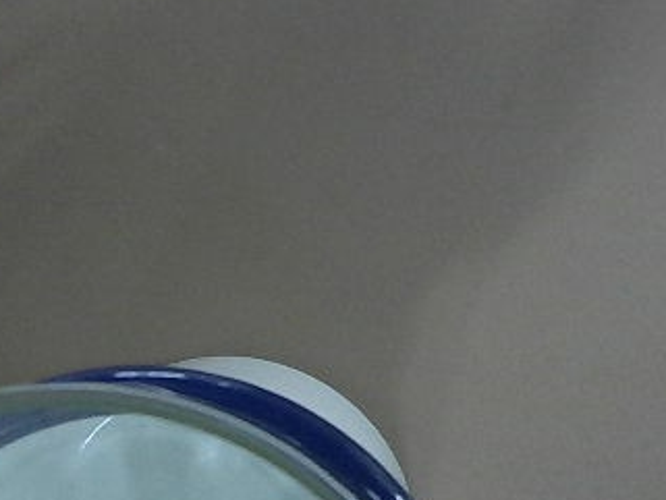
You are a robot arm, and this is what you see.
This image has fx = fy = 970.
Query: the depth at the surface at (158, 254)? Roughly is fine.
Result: 10in
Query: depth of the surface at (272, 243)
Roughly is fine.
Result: 10in
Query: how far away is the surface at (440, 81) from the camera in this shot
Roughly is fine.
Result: 10in
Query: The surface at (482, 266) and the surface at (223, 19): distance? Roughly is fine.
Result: 4in
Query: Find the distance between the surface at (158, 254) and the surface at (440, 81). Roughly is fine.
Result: 3in
